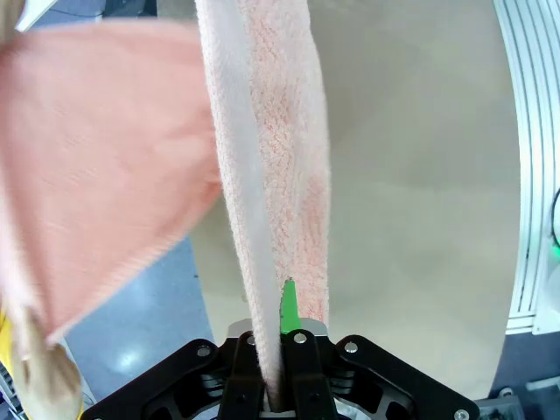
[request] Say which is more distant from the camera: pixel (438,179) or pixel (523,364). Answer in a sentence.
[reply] That's pixel (523,364).
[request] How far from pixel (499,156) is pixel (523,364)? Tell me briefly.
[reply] Estimated: 1617 millimetres.
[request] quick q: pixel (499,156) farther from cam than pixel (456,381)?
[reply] No
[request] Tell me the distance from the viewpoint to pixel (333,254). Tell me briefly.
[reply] Depth: 522 millimetres.
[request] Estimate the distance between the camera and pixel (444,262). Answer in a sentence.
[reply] That's 463 millimetres.
